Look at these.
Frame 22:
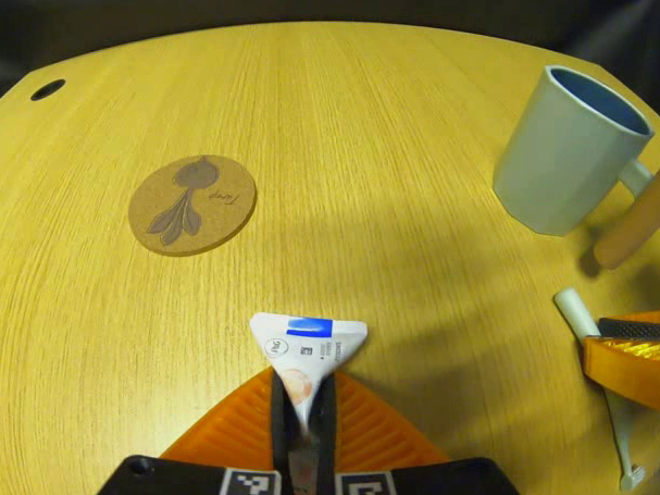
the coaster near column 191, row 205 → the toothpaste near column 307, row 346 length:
11.8cm.
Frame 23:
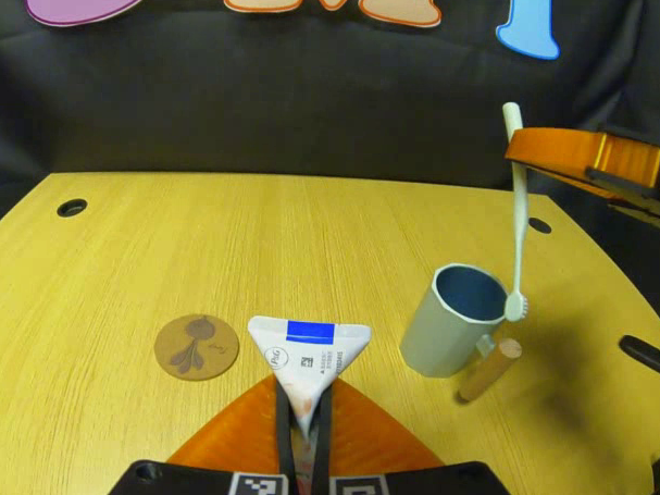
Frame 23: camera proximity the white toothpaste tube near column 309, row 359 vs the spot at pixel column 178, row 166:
The white toothpaste tube near column 309, row 359.
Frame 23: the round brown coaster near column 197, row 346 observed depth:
29.5cm.
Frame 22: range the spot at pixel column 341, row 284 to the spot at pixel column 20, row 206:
25.2cm.
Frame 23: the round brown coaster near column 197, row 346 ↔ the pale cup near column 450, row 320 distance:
22.4cm.
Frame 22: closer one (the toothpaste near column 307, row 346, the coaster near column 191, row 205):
The toothpaste.
